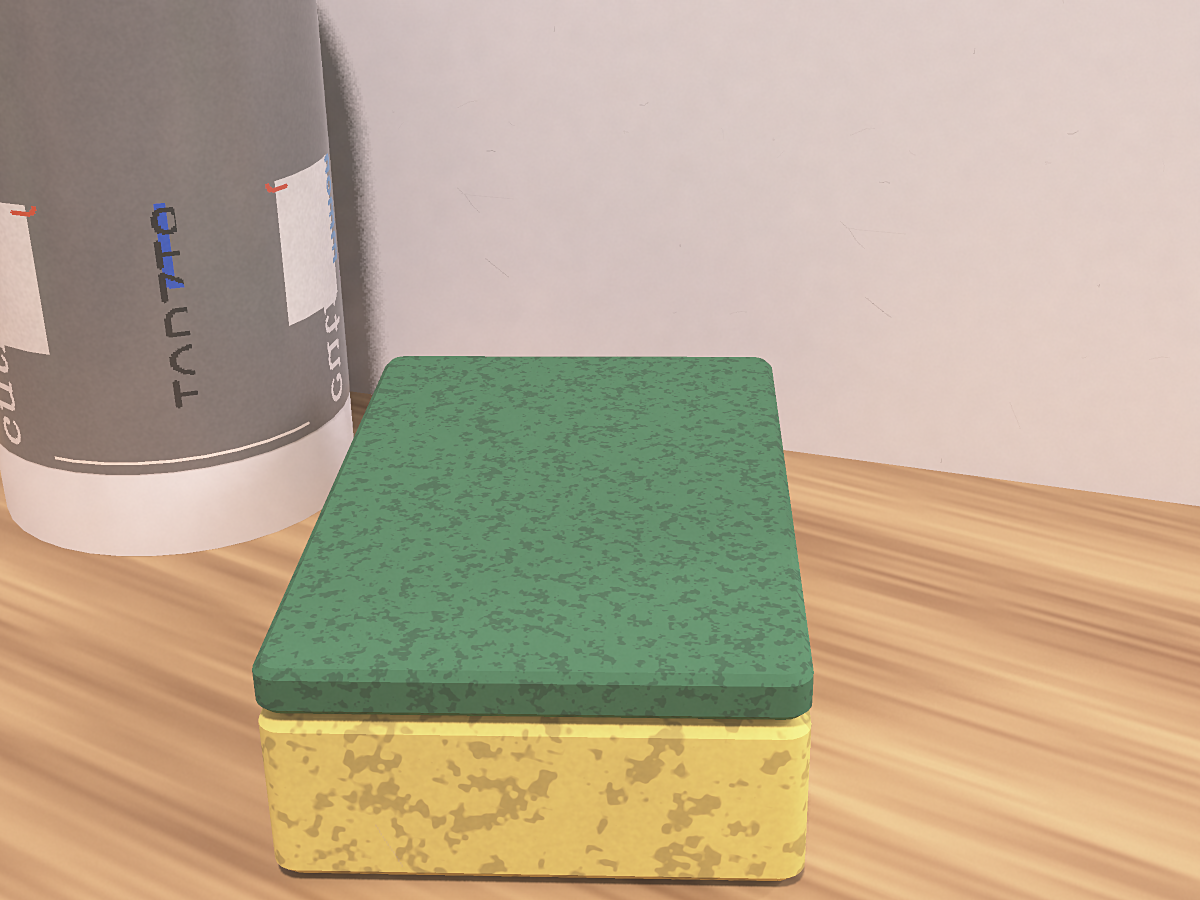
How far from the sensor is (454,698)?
181 millimetres

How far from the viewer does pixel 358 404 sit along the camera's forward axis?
1.069 ft

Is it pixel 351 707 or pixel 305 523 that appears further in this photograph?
pixel 305 523

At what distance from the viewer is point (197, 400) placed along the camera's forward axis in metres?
0.259

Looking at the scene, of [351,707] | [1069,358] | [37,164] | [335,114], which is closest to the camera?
[351,707]

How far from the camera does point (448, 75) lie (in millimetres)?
296

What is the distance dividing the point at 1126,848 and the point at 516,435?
0.101 metres

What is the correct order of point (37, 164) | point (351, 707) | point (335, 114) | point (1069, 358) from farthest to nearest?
point (335, 114)
point (1069, 358)
point (37, 164)
point (351, 707)

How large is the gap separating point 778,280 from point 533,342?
0.168 ft

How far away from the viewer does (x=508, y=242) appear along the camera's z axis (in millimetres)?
306

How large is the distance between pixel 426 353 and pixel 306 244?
60mm

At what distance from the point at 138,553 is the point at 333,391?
0.140ft

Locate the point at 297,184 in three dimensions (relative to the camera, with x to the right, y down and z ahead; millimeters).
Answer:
(-49, -43, 261)

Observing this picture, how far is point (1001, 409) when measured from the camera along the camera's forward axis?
0.285 m

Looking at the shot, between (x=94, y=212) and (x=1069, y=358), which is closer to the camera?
(x=94, y=212)

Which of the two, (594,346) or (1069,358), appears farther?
(594,346)

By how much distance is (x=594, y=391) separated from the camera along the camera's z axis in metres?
0.254

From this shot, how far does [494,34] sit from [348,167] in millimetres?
42

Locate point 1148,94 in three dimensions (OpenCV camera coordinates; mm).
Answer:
(87, -56, 256)

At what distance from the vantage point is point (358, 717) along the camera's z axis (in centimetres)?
18.5

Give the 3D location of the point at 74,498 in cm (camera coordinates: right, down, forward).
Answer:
(-8.6, 0.8, 26.6)

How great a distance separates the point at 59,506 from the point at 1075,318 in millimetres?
173

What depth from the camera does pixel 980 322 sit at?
28.0cm
